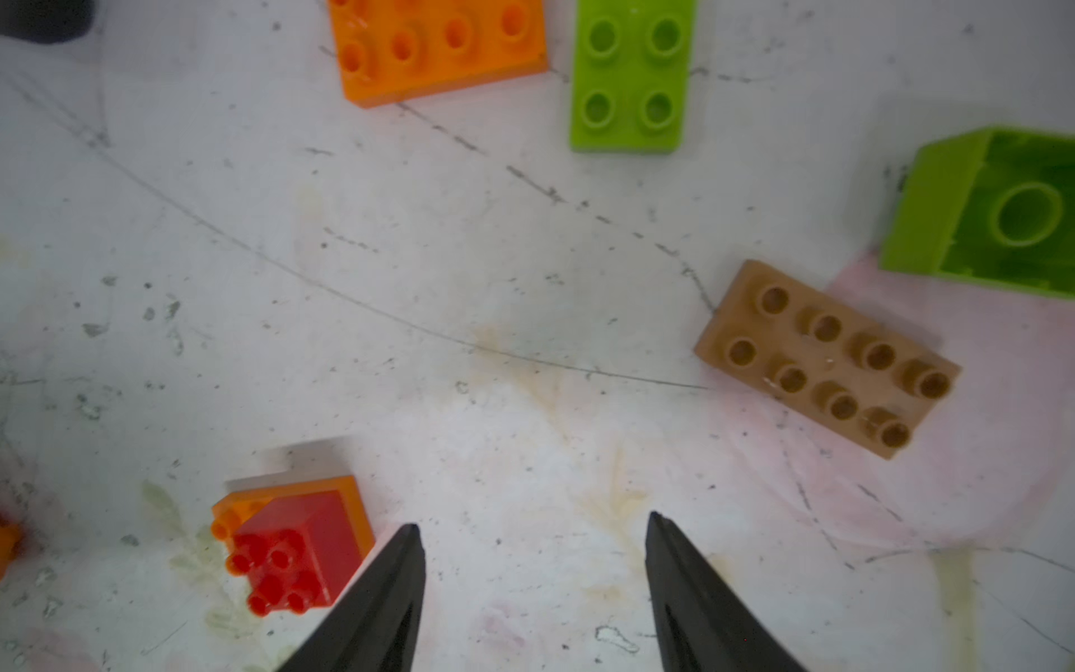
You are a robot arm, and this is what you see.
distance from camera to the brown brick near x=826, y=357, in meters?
approx. 0.112 meters
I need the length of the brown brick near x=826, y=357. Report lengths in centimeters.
approx. 6.7 centimeters
